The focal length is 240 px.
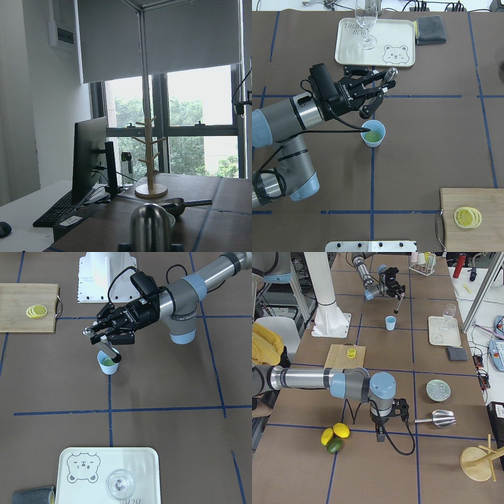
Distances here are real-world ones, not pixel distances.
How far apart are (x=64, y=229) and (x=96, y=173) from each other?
0.336m

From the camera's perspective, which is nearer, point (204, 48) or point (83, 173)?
point (83, 173)

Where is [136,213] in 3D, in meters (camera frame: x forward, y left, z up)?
(0.168, -0.007, -0.060)

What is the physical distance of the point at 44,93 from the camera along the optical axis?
2.442 m

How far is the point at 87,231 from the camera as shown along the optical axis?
800mm

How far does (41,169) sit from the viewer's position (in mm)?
2361

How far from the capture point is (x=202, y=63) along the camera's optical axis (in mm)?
2438

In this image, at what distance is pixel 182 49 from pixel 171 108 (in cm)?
69.1

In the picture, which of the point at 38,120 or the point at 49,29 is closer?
the point at 38,120

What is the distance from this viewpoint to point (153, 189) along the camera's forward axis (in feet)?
3.657

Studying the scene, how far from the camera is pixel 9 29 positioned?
7.511 ft

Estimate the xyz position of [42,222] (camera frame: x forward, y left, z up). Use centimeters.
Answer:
(108.8, 36.7, -42.6)

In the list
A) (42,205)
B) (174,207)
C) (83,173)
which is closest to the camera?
(174,207)

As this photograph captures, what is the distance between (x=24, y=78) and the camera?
7.478 ft

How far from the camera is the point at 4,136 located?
96.24 inches

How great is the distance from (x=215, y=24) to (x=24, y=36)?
1.789 metres

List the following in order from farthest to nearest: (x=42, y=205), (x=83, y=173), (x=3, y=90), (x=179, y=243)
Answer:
(x=3, y=90), (x=42, y=205), (x=83, y=173), (x=179, y=243)

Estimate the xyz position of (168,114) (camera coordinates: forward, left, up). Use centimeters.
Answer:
(287.2, -50.0, 14.0)

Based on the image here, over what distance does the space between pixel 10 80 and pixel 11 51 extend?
0.271 meters

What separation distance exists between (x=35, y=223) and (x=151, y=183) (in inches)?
21.54

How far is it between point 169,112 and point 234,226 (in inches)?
85.66

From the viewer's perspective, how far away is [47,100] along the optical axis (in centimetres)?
247.5

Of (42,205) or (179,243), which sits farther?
(42,205)
